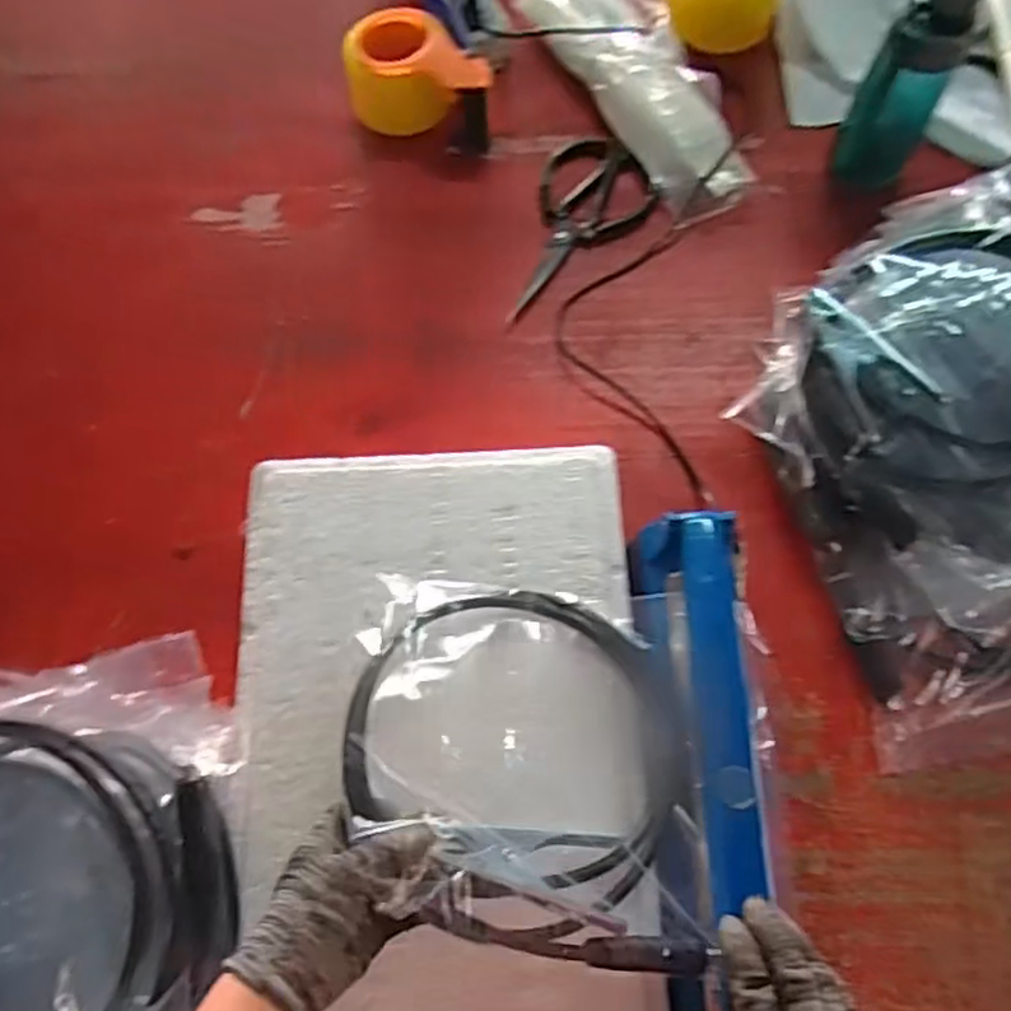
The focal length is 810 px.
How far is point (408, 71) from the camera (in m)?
0.777
